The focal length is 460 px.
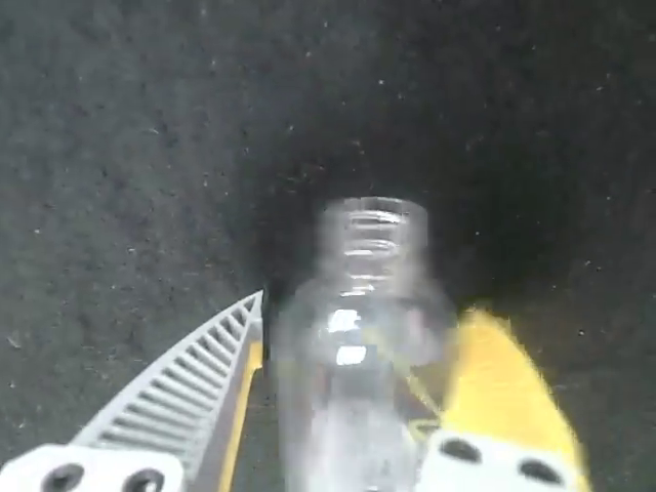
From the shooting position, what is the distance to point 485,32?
9.7cm

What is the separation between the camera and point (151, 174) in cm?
11.0

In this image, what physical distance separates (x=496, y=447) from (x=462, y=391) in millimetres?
18

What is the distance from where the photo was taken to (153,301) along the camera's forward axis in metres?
0.124

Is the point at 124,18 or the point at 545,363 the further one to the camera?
the point at 545,363

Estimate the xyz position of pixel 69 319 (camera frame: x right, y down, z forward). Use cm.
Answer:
(-6.7, 2.1, 12.7)

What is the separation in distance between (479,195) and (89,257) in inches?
3.85

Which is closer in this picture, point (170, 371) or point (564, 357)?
point (170, 371)

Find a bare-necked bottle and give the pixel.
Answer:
(354,380)

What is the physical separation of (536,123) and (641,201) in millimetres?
34

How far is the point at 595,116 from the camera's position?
0.104 m

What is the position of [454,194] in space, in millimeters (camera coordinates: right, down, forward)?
(33, -11, 111)

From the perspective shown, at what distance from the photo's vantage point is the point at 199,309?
0.125 metres

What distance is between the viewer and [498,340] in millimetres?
110

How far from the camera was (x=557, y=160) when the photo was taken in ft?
0.354

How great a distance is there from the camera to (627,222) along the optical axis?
4.49 inches

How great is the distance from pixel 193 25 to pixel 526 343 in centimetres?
11.5
